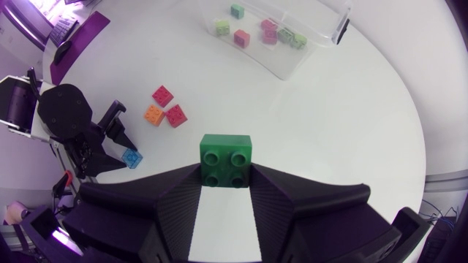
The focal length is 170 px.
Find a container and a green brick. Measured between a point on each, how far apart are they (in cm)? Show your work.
Container: at (321, 33), depth: about 15.6 cm
Green brick: at (227, 158), depth: about 9.4 cm
Gap across the image: about 17.1 cm
Depth gap = 15.6 - 9.4 = 6.2 cm
Total distance = sqrt(gap across the image^2 + depth gap^2) = sqrt(17.1^2 + 6.2^2) = 18.2 cm
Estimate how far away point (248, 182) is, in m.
0.097
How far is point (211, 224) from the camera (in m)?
0.269
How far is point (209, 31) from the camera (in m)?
0.358
